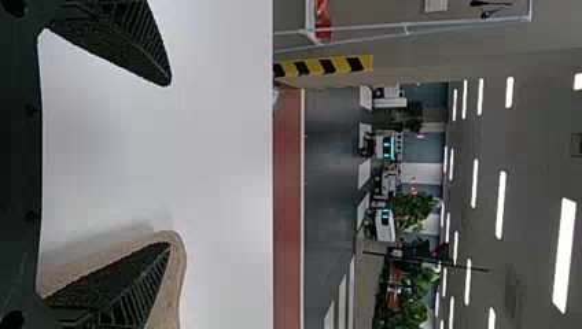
I'd like to know the distance between pixel (x=391, y=62) and pixel (x=137, y=126). Measure in m. No need to be exact. ~1.9 m
How far back from the lens is pixel (x=137, y=126), in m? No need to be exact. ~0.3 m
What's the camera depth reading for pixel (x=309, y=62), in m? No need to be exact. ~2.1 m
Depth to pixel (x=391, y=62), please. Measure in m. No need to be exact. ~1.9 m
how far away is pixel (x=394, y=202) from the camera in this shot
Measure in m. No need to be exact. ~8.7 m
Can you tell how far pixel (x=349, y=21) is from the camera, in m? No need to be exact. ~1.9 m
Can you tell if pixel (x=497, y=214) is more than 8 m away from the camera? no
Could you estimate how far pixel (x=568, y=147) is from the camera, in m? No need to be exact. ~3.2 m
